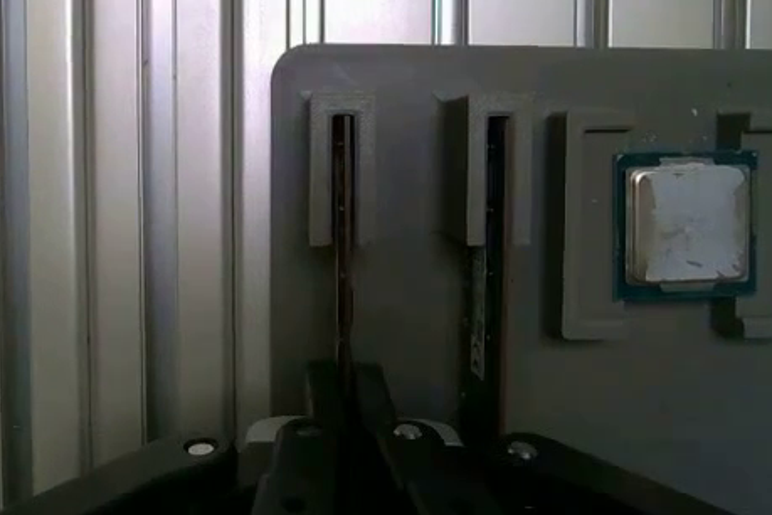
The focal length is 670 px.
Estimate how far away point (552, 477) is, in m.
0.10
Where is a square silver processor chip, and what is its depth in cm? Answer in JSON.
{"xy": [687, 204], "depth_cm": 16.2}
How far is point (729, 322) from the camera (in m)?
0.17
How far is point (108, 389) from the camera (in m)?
0.18
